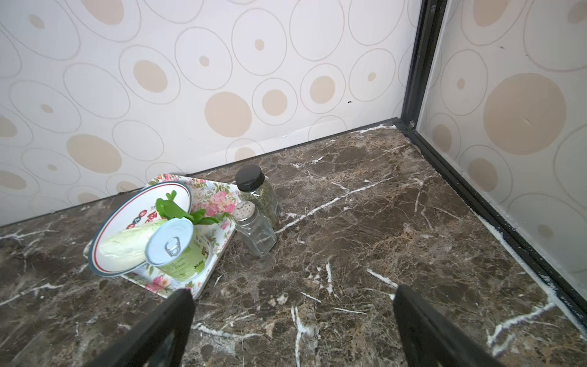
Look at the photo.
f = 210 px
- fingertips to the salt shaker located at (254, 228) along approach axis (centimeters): 16.8
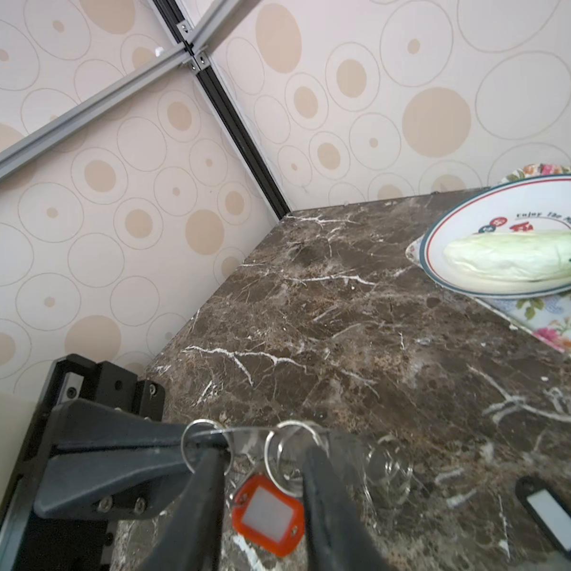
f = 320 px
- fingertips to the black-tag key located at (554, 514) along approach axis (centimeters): 5.7
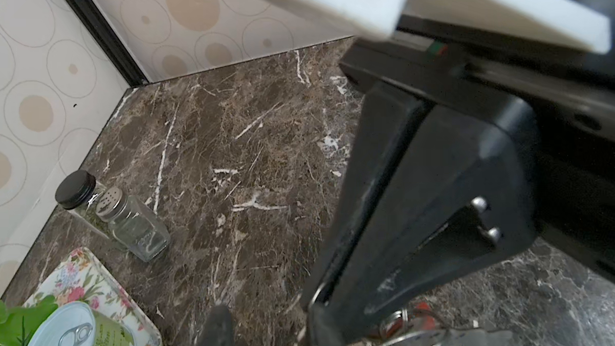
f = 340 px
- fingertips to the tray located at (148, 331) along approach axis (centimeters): 16.7
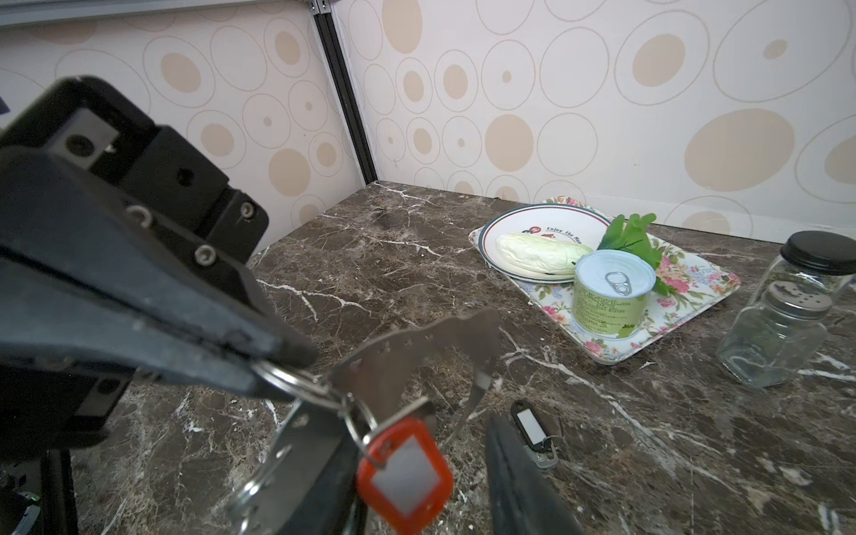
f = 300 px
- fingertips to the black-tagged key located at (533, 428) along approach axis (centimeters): 12.1
